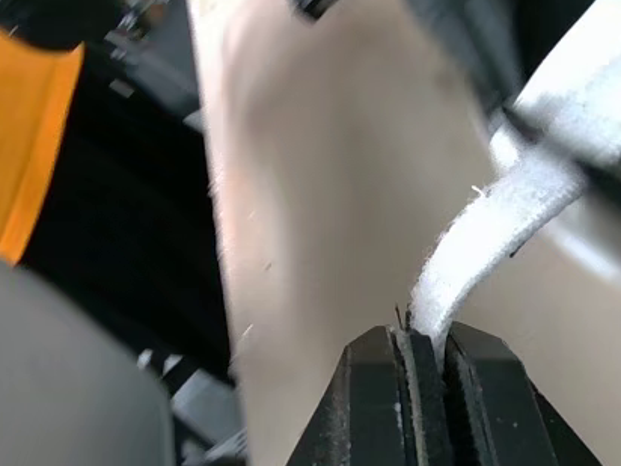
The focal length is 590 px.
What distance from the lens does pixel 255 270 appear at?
251 millimetres

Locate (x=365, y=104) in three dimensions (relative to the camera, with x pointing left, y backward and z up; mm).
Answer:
(-23, -244, 52)

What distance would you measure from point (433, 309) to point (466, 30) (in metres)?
0.09

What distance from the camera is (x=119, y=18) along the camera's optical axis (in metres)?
0.31

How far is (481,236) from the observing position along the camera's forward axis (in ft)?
0.25

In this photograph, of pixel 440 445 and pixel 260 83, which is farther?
pixel 260 83

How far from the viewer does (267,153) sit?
28.6 centimetres

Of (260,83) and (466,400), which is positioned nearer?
(466,400)

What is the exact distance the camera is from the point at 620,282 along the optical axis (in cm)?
13.1

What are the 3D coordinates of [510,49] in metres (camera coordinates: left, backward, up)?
(-0.048, -0.141, 0.044)

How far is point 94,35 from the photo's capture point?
1.020 feet

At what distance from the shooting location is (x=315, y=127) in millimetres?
264

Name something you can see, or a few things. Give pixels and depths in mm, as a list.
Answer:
- white strap [475, 239]: 76 mm

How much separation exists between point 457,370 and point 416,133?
15.2cm

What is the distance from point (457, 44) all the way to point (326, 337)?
103 mm

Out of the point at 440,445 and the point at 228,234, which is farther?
the point at 228,234

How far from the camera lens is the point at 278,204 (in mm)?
260

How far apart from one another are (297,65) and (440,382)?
254 millimetres
